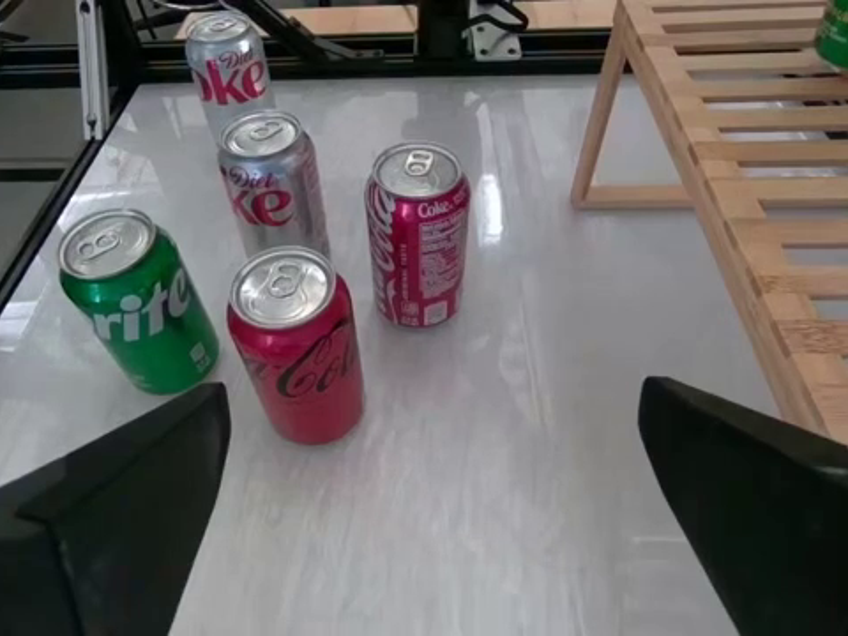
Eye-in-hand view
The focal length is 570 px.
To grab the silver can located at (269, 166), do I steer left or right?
Left.
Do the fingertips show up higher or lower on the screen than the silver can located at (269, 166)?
Lower.
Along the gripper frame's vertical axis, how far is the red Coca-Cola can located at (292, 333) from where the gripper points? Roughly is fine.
Down by 0.05 m.
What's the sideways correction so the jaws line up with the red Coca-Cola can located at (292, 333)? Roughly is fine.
Left by 0.05 m.
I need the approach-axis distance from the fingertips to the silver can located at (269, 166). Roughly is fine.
0.28 m.
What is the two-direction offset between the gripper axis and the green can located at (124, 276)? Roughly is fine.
Left by 0.15 m and down by 0.03 m.
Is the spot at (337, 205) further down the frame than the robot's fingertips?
No.
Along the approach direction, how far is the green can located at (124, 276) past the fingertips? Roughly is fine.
0.20 m.
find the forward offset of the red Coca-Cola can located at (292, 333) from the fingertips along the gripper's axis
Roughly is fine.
0.16 m.
